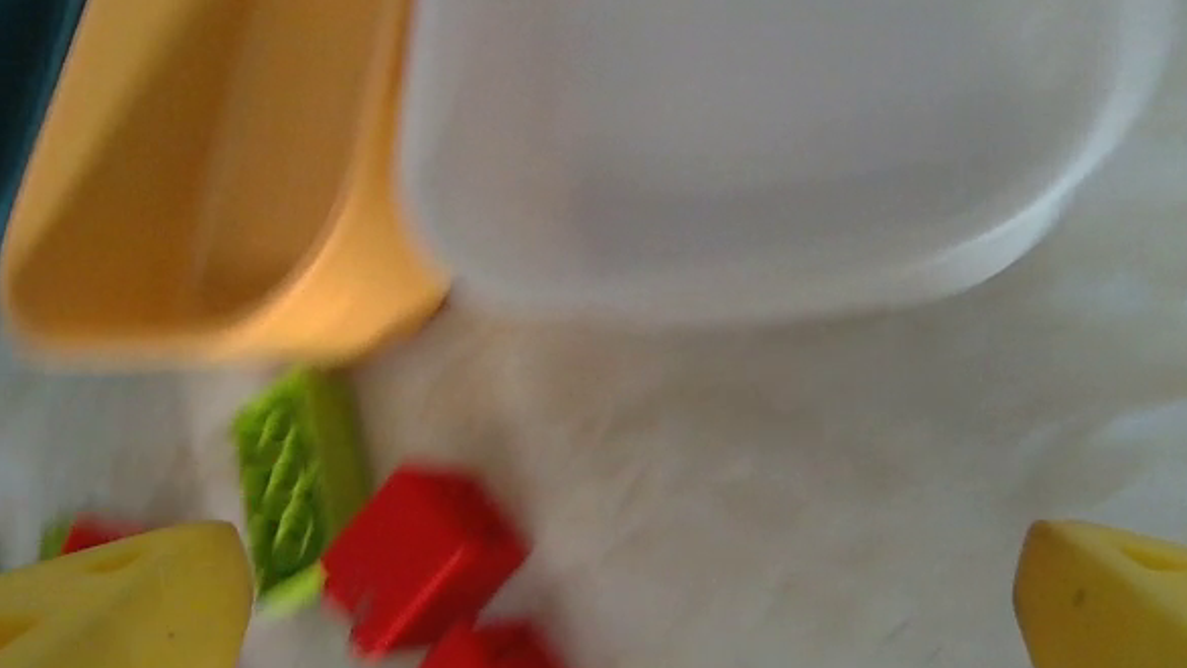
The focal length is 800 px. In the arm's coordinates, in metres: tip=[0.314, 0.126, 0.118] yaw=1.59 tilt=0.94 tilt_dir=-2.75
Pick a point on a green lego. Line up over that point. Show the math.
Green lego: pixel (293, 478)
Going straight down, the gripper lands at: (840, 577)
Offset right in the image: about -0.157 m
Offset up in the image: about 0.030 m
Image right, in the arm's axes = (cos(yaw), sin(yaw)) = (cos(1.59), sin(1.59)) = (-0.019, 1.000)
Image up, in the arm's axes = (-sin(yaw), cos(yaw)) = (-1.000, -0.019)
Move = offset right * image right + offset up * image up = -0.157 * (-0.019, 1.000) + 0.030 * (-1.000, -0.019) = (-0.027, -0.158) m
Target = tip + move = (0.314, 0.126) + (-0.027, -0.158) = (0.287, -0.032) m
Distance to move = sqrt((-0.027)^2 + (-0.158)^2) = 0.160 m
Lined up to begin with (within 0.02 m)? 0.160 >= 0.02, so no
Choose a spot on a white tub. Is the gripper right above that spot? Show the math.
White tub: pixel (772, 51)
Going straight down, the gripper lands at: (840, 577)
Offset right in the image: about -0.003 m
Offset up in the image: about 0.145 m
Image right, in the arm's axes = (cos(yaw), sin(yaw)) = (cos(1.59), sin(1.59)) = (-0.019, 1.000)
Image up, in the arm's axes = (-sin(yaw), cos(yaw)) = (-1.000, -0.019)
Move = offset right * image right + offset up * image up = -0.003 * (-0.019, 1.000) + 0.145 * (-1.000, -0.019) = (-0.145, -0.006) m
Target = tip + move = (0.314, 0.126) + (-0.145, -0.006) = (0.169, 0.120) m
Distance to move = sqrt((-0.145)^2 + (-0.006)^2) = 0.145 m
Lined up (within 0.02 m)? 0.145 >= 0.02, so no
